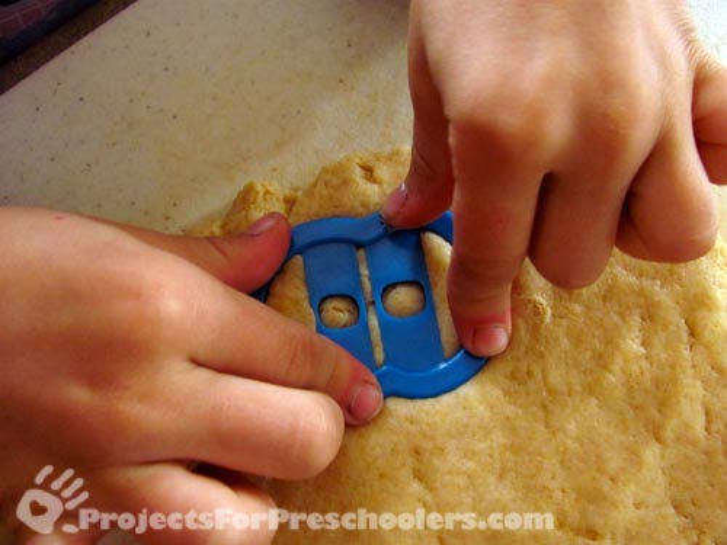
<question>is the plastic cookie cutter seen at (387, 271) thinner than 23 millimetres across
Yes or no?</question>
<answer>No</answer>
